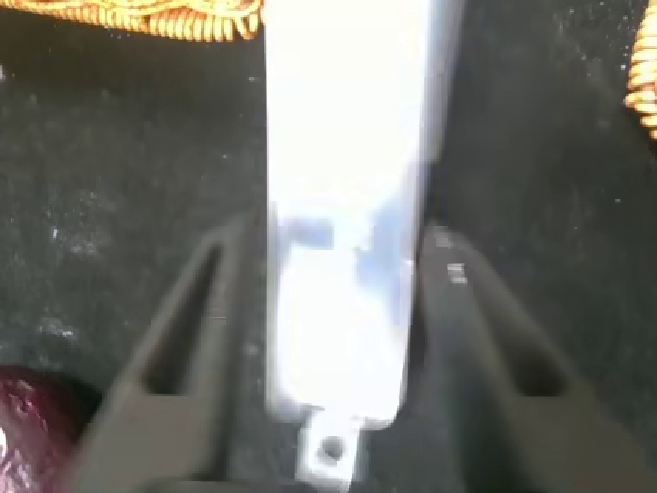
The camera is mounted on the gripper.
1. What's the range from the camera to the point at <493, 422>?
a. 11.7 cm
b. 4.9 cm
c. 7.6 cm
c
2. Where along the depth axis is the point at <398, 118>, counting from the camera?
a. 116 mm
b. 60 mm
a
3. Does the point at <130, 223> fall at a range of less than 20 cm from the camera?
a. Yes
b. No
a
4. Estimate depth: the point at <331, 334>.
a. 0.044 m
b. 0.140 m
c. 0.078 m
b
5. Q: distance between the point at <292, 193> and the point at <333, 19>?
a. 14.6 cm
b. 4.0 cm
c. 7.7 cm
b
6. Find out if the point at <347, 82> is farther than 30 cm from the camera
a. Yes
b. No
b
